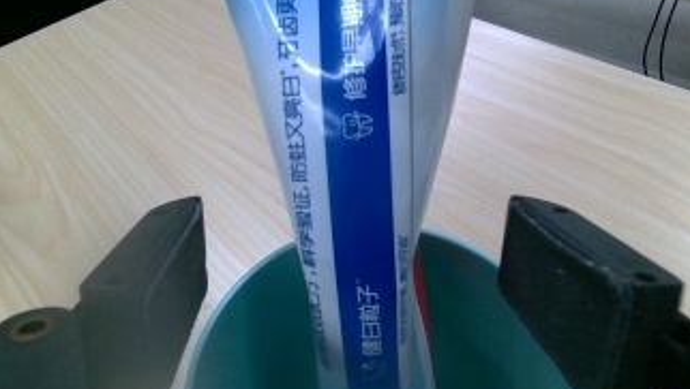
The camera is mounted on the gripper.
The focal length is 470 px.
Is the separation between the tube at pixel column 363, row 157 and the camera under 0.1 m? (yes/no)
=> Yes.
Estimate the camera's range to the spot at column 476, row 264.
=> 0.111 m, roughly.
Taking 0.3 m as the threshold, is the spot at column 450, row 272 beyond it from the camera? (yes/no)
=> No.
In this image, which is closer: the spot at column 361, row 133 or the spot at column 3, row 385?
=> The closer one is the spot at column 3, row 385.
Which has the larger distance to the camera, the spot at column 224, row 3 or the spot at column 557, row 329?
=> The spot at column 224, row 3 is deeper.
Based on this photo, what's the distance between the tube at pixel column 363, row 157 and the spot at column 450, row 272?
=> approx 0.064 m
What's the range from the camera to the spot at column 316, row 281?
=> The depth is 0.087 m.
